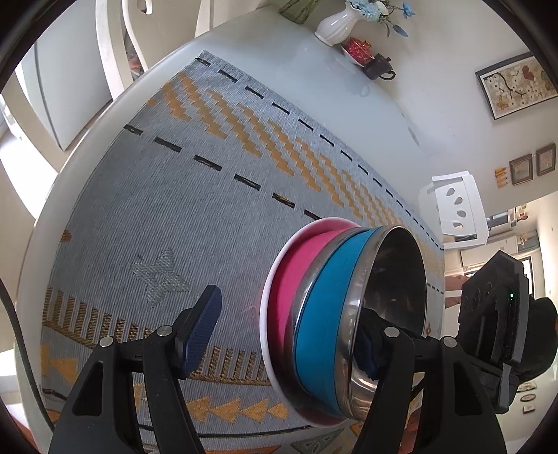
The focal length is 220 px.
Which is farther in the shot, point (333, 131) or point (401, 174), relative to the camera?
point (401, 174)

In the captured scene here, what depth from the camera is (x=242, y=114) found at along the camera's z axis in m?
0.203

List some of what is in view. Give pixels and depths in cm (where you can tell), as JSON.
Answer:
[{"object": "worktop", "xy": [348, 87], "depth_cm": 39.7}, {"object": "plate", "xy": [275, 297], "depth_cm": 10.4}, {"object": "steel bowl", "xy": [394, 297], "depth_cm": 15.4}, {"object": "cloth", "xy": [174, 209], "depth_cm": 14.7}, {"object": "pink bowl", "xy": [289, 275]}, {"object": "vase", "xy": [336, 23]}]

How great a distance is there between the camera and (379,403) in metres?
0.040

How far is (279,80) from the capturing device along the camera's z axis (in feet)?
0.839

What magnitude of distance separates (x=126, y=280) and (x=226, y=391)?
112 mm

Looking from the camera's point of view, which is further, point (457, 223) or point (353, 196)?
point (457, 223)

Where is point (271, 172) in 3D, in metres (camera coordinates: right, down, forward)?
(-0.006, -0.060, 0.205)

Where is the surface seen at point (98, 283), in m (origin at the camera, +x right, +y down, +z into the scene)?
(-0.120, 0.034, 0.104)

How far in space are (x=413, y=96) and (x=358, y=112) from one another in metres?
0.546

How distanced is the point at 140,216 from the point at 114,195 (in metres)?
0.028

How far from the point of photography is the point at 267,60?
10.17 inches

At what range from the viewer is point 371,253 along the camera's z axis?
0.288ft

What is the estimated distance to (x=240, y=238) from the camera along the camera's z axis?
0.565 feet

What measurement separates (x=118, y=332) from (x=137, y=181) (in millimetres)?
110

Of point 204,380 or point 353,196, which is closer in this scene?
point 204,380

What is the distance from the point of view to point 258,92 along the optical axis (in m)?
0.223

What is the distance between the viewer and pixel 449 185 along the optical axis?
0.734 m
